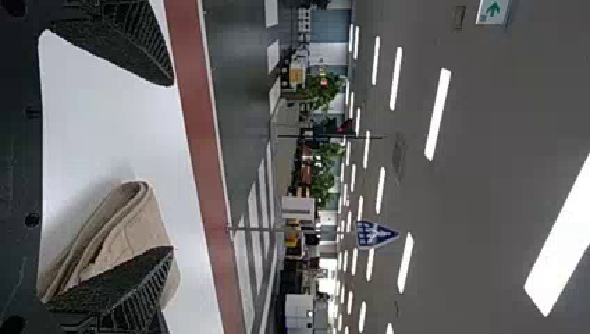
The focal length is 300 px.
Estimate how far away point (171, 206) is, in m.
0.515
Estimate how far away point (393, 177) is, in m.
6.266
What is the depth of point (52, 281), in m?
0.278
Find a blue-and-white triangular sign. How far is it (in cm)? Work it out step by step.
Pixel: (376, 235)
Edge pixels: (356, 235), (398, 235)
Apparent size = 398 - 356 = 42 px
Actual size: about 45.9 cm
Distance from the camera = focal length * actual size / apparent size = 300 * 45.9 / 42 = 327.9 cm
